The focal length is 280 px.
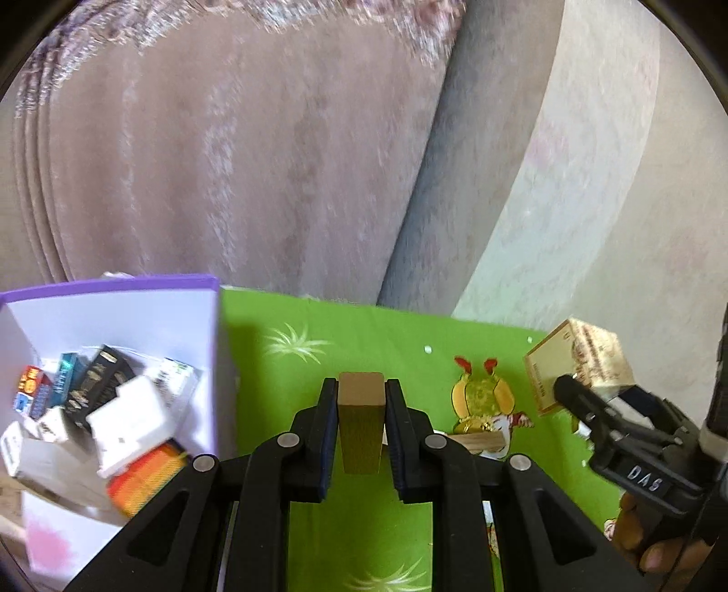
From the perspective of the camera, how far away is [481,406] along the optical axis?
29.1 centimetres

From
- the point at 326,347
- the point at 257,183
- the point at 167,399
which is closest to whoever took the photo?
the point at 167,399

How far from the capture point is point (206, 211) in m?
0.451

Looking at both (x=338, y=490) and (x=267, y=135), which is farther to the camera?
(x=267, y=135)

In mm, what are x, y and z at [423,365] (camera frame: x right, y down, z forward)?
(74, 62, 320)

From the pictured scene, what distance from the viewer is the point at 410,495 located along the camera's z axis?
0.213ft

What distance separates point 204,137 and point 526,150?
483 mm

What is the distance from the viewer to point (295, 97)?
1.101ft

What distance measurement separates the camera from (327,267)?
592mm

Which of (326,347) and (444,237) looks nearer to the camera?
(326,347)

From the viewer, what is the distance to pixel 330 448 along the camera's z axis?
0.084 m

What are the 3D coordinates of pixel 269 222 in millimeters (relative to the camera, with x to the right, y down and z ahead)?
(-166, -162, 473)

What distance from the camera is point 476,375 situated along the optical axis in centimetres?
32.7

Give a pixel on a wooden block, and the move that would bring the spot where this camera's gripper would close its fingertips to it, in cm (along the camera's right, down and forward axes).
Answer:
[361,421], offset (0.0, 1.0, -2.2)

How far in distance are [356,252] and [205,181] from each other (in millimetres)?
323

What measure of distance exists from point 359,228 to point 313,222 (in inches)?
3.59

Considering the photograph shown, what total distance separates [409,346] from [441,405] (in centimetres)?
8.6

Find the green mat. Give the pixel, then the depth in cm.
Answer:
[364,346], 32.2 cm

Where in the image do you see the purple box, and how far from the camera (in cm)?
[137,319], 18.4 cm

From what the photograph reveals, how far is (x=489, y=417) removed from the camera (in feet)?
0.921
